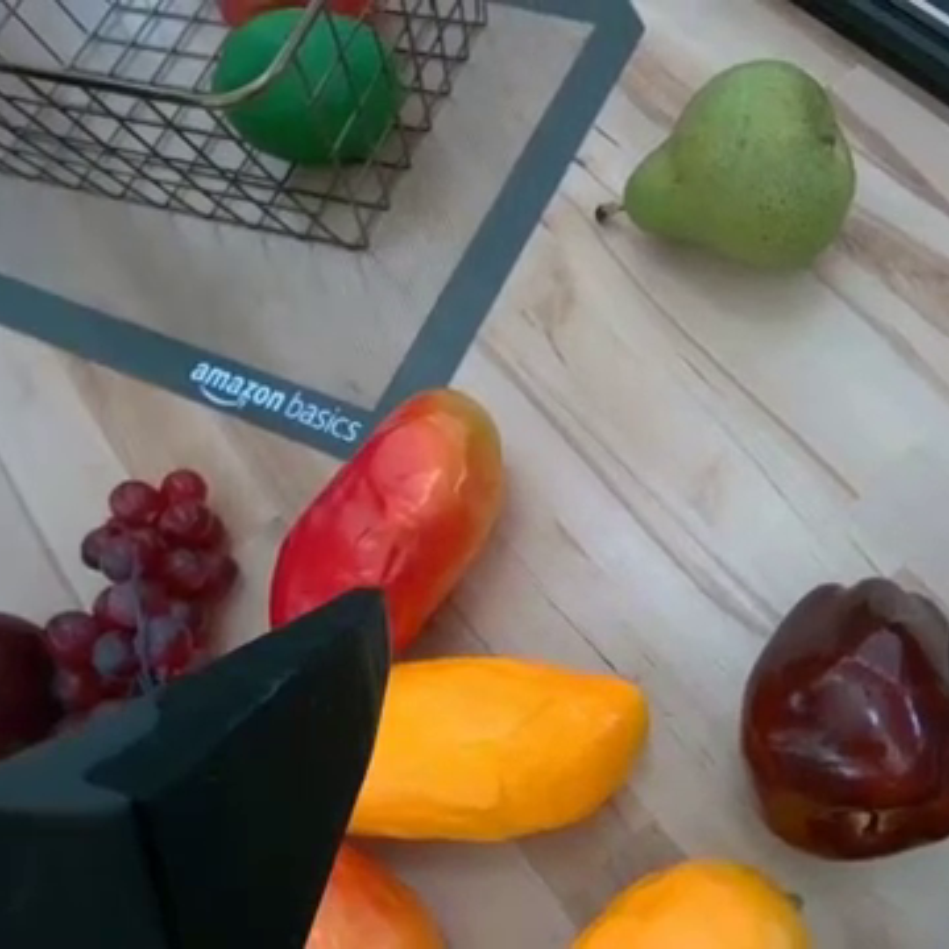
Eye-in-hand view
Operator: How far to the left or right of where the gripper is pointing is the red fruit @ column 138, row 502, in cm? Answer in JSON. Positive means right.
Robot: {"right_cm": -18.8}
Operator: how far is the dark red pepper @ column 863, row 755 in front of gripper along the direction its pointing
I need it in cm. Answer in JSON.
Robot: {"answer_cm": 10.0}
Operator: I need to line up with the dark red pepper @ column 863, row 755. How far sideways, in cm? Answer in JSON. Count right as positive.
Robot: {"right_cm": 6.4}
Operator: Along the approach axis only, how far from the fingertips to the red fruit @ column 138, row 502, in cm? Answer in JSON.
Robot: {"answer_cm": 21.3}
Operator: Wrist camera view: which way, up or down, to aim the gripper at the dark red pepper @ column 863, row 755? Answer in JSON.
Robot: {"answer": "down"}
